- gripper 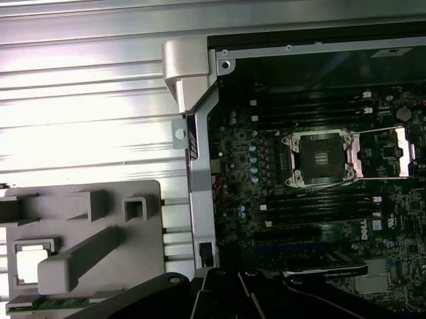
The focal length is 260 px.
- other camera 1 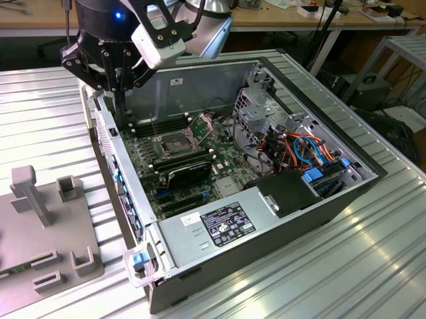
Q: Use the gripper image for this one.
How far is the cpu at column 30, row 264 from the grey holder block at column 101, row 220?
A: Around 10.7 centimeters
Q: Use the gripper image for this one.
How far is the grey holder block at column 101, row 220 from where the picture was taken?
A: Around 36.4 centimeters
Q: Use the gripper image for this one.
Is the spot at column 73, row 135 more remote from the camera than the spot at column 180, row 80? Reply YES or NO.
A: YES
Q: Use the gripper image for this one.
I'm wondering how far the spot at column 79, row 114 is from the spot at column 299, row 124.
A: Around 30.7 centimeters
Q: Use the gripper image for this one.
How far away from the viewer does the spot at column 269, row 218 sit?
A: Around 34.2 centimeters
